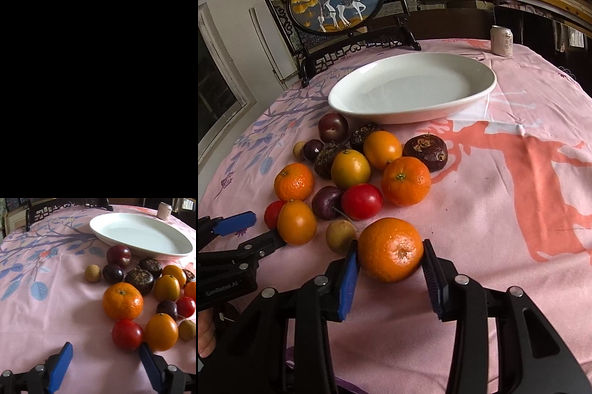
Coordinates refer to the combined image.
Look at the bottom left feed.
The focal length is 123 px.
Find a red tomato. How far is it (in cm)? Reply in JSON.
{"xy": [127, 334], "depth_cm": 10.7}
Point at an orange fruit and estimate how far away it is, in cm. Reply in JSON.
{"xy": [161, 332], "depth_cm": 10.4}
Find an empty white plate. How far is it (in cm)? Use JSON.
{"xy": [141, 235], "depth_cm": 25.8}
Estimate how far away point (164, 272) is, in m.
0.160
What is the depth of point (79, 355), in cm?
11.7
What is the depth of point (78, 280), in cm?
17.2
